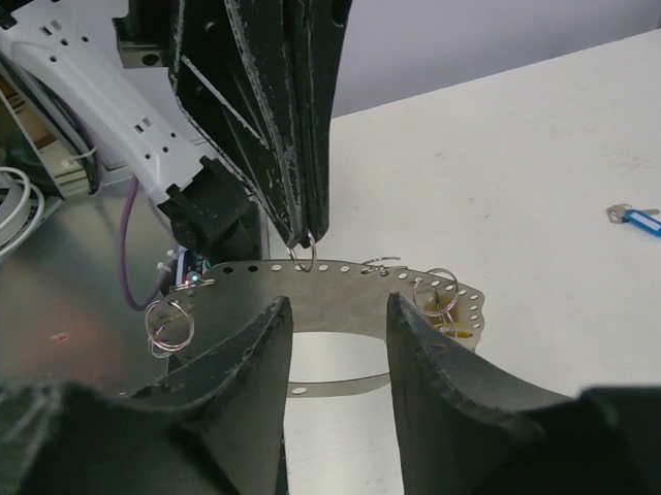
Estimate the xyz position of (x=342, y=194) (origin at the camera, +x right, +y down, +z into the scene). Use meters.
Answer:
(0.017, -0.073, 0.618)

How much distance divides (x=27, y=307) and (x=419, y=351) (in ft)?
2.248

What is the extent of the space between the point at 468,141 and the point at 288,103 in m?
0.531

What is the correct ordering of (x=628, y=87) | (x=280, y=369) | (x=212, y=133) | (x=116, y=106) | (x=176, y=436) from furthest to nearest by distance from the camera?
1. (x=628, y=87)
2. (x=116, y=106)
3. (x=212, y=133)
4. (x=280, y=369)
5. (x=176, y=436)

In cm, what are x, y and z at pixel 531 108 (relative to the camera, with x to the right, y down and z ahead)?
(29.4, -20.3, 64.1)

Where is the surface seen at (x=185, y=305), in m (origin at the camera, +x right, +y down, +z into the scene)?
(-0.057, 0.023, 0.177)

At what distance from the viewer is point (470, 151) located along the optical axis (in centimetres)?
61.2

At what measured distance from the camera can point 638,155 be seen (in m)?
0.537

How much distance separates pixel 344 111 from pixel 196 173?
38.9cm

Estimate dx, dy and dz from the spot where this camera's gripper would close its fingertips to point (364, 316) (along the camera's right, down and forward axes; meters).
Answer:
(0.011, 0.010, 0.042)

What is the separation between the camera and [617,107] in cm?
60.0

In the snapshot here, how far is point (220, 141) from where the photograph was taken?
0.181 m

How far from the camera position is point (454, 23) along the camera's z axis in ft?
2.279

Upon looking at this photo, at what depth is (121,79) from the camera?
0.433 meters

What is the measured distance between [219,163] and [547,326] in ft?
1.237

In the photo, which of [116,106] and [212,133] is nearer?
[212,133]

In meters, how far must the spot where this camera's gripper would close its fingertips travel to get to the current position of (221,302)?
0.055

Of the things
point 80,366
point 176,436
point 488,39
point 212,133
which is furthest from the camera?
point 488,39

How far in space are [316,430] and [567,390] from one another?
0.757 feet

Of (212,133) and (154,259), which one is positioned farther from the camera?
(154,259)

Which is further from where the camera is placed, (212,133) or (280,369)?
(212,133)

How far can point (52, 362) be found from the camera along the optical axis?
0.547 m

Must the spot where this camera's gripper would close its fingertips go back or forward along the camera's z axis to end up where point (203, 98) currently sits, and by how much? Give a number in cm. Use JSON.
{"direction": "forward", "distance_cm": 3.3}

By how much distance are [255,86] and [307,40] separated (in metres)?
0.023

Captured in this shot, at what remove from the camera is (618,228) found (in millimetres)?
479

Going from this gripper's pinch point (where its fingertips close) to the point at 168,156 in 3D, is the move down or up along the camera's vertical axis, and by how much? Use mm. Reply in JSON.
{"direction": "up", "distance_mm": 111}

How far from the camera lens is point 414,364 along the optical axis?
0.300 ft
